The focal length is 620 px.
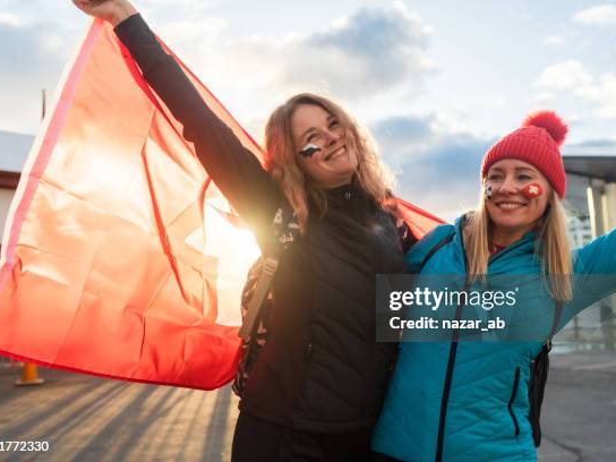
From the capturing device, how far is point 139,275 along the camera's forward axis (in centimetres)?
268

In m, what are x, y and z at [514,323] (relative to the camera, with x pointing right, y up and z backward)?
(0.69, -0.31, -2.05)

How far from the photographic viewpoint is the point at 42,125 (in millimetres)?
2563

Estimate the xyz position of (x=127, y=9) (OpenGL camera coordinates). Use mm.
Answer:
(-677, 830, -2325)

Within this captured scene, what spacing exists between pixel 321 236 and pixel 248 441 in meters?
0.74

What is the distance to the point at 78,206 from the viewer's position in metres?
2.59

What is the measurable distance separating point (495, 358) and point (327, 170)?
3.03 feet

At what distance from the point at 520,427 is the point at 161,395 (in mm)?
8336

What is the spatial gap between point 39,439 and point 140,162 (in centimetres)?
526

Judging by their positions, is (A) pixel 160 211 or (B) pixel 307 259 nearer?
(B) pixel 307 259

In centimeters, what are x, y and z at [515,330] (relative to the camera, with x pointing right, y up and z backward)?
(69, -33, -204)

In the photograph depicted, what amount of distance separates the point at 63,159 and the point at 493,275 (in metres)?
1.76

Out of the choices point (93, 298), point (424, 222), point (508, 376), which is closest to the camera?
point (508, 376)

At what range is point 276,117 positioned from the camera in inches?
98.0

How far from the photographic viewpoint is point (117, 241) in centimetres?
267

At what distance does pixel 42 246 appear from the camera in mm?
2465

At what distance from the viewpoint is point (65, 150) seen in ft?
8.41

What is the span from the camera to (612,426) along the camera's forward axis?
22.9ft

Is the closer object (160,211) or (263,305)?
(263,305)

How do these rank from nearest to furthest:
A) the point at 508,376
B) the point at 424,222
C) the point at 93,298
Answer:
the point at 508,376, the point at 93,298, the point at 424,222

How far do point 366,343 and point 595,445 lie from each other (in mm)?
5203

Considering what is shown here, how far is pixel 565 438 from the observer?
21.4 ft

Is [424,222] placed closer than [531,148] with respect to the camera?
No
